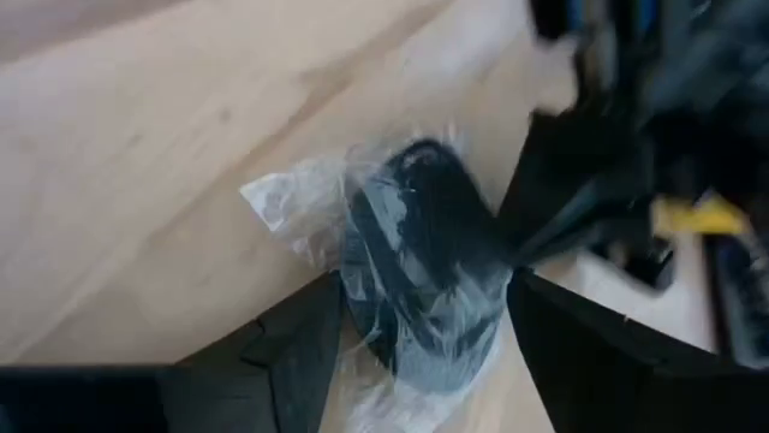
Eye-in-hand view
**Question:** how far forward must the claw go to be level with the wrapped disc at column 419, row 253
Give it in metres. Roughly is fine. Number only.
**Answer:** 0.02

